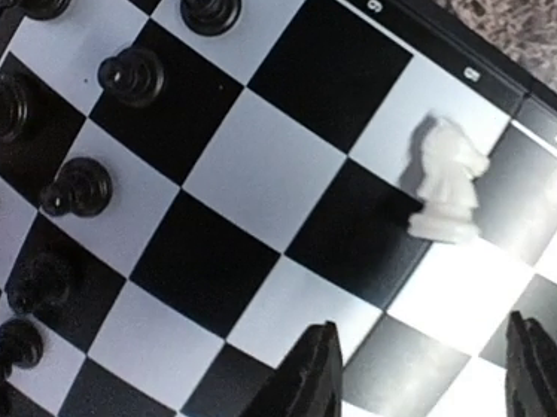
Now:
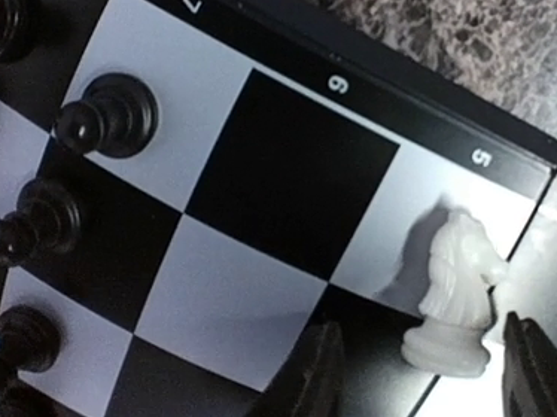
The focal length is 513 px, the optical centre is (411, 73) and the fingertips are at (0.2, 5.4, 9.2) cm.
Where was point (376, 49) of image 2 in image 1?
out of view
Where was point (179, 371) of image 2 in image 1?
[215, 226]
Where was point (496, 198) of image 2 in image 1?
[481, 109]
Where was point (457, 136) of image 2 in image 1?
[456, 55]
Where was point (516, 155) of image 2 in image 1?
[497, 77]
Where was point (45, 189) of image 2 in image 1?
[142, 53]
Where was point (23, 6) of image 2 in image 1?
out of view
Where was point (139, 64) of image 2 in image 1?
out of view
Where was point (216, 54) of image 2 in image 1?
out of view
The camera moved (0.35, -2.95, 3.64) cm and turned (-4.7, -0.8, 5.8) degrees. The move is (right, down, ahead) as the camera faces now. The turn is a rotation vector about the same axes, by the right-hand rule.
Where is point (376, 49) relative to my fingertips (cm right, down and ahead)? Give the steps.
Same point in image 1: out of view, so can't triangulate
Depth by eye ≈ 9.6 cm
Right of the camera = (x − centre x) × depth / focal length = (376 − 411) × 9.6 / 513 = -0.7 cm
Down from the camera = (y − centre y) × depth / focal length = (49 − 73) × 9.6 / 513 = -0.4 cm
Offset = (right, down, depth) − fingertips = (-0.7, -0.4, 9.6) − (0.2, 5.4, 9.2) = (-0.9, -5.8, 0.4) cm
Is that point where the fingertips would close? no
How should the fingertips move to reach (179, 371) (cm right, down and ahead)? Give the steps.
Same point in image 1: (215, 226)
Lens distortion: too large to triangulate
Depth by eye ≈ 8.9 cm
Right of the camera ≈ -5.0 cm
Down from the camera ≈ 6.4 cm
Offset = (right, down, depth) − fingertips = (-5.0, 6.4, 8.9) − (0.2, 5.4, 9.2) = (-5.2, 1.0, -0.3) cm
Is that point where the fingertips would close? no
